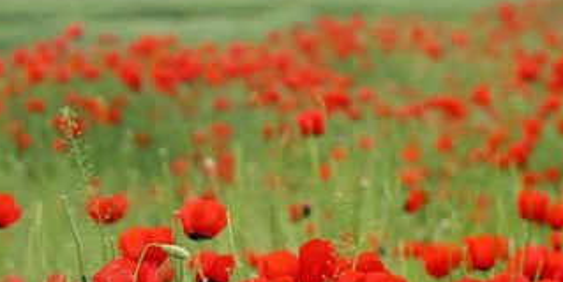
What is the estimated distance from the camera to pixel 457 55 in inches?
364

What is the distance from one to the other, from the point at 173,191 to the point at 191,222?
2.44 m

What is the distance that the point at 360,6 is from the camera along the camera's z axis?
2290cm

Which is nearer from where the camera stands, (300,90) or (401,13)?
(300,90)

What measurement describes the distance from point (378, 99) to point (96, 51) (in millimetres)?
3040

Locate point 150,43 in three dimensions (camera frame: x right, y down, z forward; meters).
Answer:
(-0.79, -0.59, 7.09)

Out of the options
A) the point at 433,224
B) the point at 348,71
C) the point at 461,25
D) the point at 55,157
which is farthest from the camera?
the point at 461,25

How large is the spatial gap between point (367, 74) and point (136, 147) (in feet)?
10.2

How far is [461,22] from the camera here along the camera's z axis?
54.0 feet

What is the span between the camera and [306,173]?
433 cm

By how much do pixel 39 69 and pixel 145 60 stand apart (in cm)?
140

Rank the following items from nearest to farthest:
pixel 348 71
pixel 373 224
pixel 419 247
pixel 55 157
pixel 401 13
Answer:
pixel 419 247
pixel 373 224
pixel 55 157
pixel 348 71
pixel 401 13

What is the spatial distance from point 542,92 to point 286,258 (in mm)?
6060

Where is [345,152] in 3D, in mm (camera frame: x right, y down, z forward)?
(209, 38, 3891)

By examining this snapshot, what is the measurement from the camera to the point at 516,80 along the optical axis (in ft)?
22.8

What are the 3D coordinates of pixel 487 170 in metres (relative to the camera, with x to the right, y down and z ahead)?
(0.86, 0.12, 4.94)

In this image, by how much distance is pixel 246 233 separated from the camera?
10.1 feet

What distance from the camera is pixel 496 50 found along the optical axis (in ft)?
30.6

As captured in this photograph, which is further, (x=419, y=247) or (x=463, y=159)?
(x=463, y=159)

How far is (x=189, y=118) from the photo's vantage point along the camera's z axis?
6.65m

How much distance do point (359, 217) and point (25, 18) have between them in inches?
823

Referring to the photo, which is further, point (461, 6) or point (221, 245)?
point (461, 6)

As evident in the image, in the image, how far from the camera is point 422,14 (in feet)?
60.5
